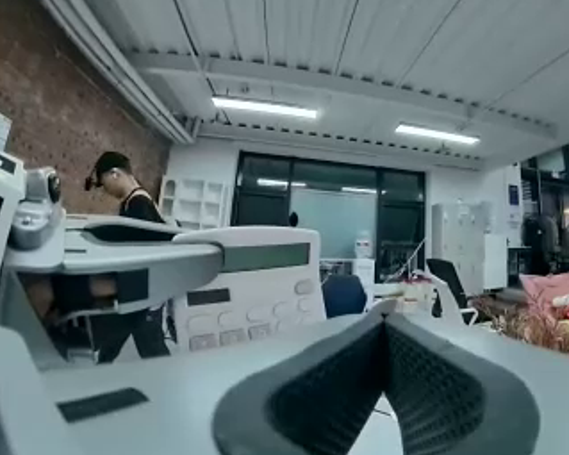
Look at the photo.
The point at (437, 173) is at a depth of 3.9 metres.
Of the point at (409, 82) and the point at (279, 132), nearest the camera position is the point at (409, 82).
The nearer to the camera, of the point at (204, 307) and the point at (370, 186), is the point at (204, 307).
